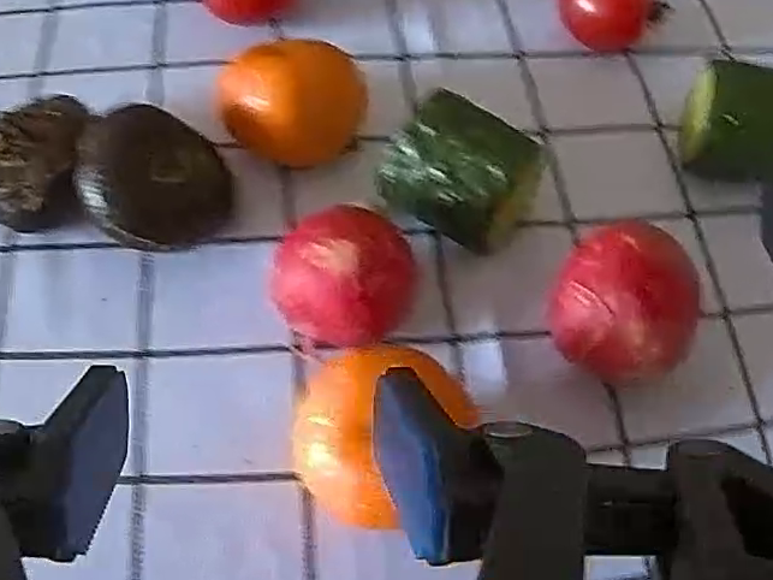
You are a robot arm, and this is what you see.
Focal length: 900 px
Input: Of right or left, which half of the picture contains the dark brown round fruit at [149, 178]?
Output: left
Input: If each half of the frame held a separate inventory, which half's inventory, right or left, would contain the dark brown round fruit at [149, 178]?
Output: left
